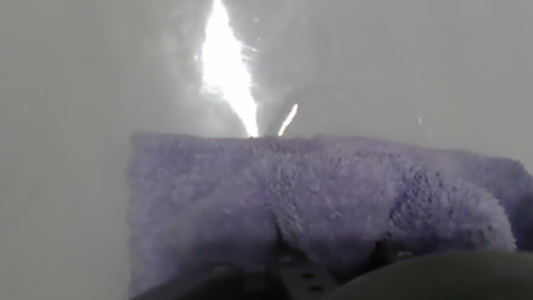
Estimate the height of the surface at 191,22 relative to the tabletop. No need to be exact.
0 cm
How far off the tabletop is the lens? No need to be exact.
23 cm
